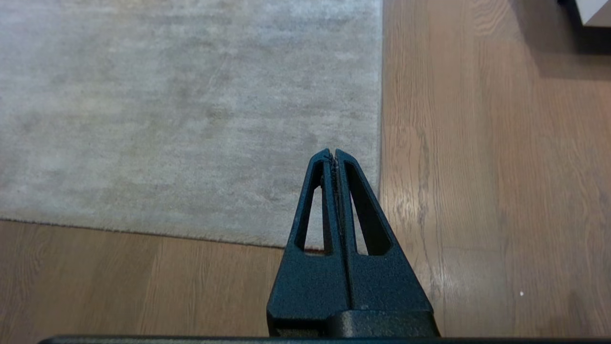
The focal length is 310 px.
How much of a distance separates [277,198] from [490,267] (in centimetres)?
49.5

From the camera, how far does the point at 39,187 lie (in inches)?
30.01

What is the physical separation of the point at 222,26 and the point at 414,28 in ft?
1.892

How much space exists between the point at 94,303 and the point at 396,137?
0.814 metres

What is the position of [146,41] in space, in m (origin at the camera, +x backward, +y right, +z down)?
(-0.921, -0.483, -0.410)

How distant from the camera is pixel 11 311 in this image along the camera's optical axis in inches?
27.23

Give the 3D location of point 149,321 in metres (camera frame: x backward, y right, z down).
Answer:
(-0.664, -0.340, 0.310)

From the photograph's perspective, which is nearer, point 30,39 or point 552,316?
point 552,316

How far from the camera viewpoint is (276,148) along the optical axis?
78.2cm

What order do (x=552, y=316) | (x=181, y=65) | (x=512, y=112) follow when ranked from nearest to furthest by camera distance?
(x=552, y=316)
(x=512, y=112)
(x=181, y=65)

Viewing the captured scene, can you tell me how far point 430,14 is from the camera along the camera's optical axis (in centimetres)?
92.7

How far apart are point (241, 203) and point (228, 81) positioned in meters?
0.357

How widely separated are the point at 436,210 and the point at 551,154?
329 millimetres

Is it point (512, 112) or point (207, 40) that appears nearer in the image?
point (512, 112)

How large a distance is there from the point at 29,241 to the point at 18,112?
0.378 m

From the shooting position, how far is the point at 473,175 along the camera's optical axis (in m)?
0.740

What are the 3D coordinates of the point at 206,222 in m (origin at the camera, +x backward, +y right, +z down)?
(-0.723, -0.235, 0.105)

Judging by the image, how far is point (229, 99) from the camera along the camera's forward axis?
33.06 inches

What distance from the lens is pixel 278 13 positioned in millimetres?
943

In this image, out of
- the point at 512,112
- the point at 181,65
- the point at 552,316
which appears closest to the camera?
the point at 552,316

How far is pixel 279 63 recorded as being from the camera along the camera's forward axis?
87.5 centimetres

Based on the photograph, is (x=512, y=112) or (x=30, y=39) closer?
(x=512, y=112)

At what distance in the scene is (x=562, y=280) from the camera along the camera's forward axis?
648 millimetres
